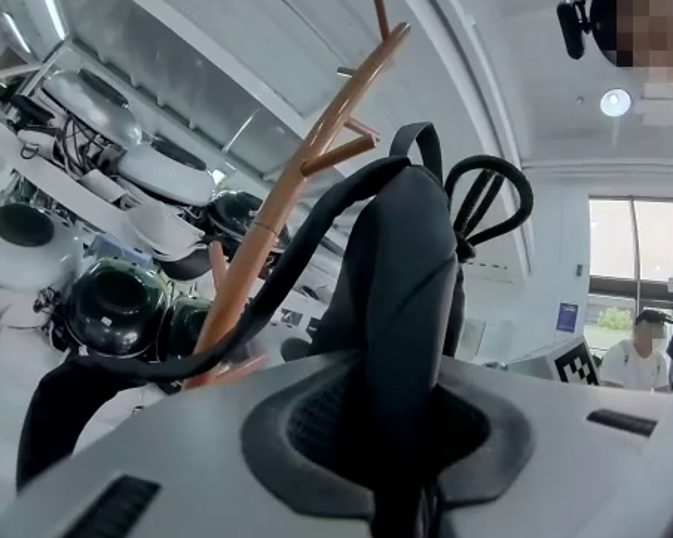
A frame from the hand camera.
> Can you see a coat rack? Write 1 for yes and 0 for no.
1
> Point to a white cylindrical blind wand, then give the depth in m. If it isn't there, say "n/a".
n/a
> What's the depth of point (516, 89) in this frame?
2.31 m
